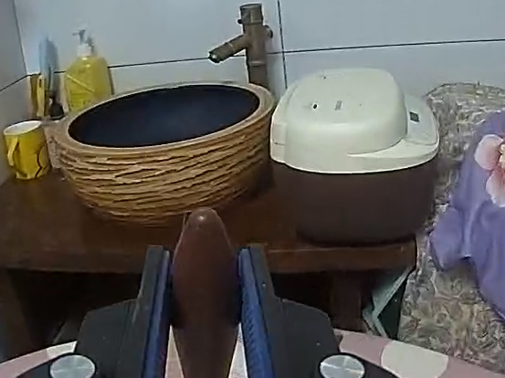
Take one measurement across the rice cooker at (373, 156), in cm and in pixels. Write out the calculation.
Actual size ≈ 22.2 cm
Opposite edges: (270, 156), (436, 156)
Apparent size = 436 - 270 = 166 px
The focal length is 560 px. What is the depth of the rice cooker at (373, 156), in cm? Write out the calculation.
Depth = focal length × actual size / apparent size = 560 × 22.2 / 166 = 74.9 cm
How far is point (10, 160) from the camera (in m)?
1.11
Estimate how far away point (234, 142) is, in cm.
83.5
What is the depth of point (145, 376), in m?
0.08
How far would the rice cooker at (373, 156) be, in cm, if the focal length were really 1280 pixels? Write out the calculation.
Depth = focal length × actual size / apparent size = 1280 × 22.2 / 166 = 171.2 cm
